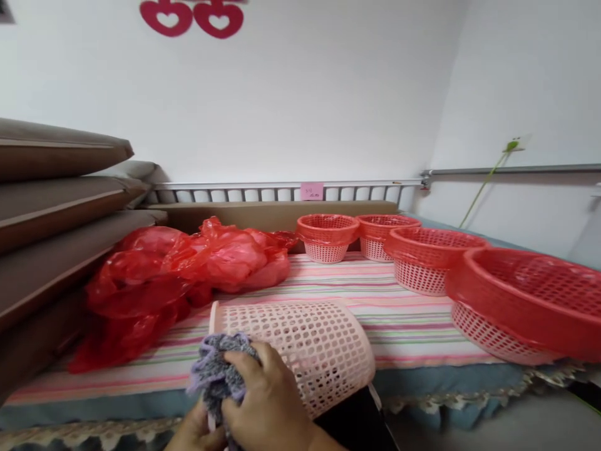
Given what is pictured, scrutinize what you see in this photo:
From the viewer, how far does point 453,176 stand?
1302 millimetres

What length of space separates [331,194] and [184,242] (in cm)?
94.8

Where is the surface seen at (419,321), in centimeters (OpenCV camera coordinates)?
(35.6, 38.1, 60.2)

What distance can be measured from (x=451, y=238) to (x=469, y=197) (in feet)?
2.591

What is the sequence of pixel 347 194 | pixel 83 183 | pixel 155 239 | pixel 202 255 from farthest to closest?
1. pixel 347 194
2. pixel 83 183
3. pixel 155 239
4. pixel 202 255

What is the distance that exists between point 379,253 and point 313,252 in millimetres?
343

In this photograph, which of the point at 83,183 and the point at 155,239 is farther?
the point at 83,183

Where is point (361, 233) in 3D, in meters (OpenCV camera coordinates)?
(0.307, 0.052, 0.998)

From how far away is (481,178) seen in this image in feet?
4.202

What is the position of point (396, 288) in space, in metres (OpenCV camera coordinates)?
(0.372, 0.327, 0.776)

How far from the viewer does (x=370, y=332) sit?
0.555m

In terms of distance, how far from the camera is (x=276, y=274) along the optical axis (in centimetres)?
79.3

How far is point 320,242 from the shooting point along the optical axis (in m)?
0.907

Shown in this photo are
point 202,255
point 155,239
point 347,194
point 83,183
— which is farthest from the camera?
point 347,194

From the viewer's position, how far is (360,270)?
3.146 feet

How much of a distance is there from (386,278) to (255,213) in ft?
2.908

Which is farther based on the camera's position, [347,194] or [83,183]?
[347,194]

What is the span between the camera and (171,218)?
1416 mm

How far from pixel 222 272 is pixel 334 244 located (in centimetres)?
48.1

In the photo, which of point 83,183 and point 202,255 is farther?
point 83,183

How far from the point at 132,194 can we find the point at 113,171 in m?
0.397

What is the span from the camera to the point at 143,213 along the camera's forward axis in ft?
2.707

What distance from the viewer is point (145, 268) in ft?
1.677
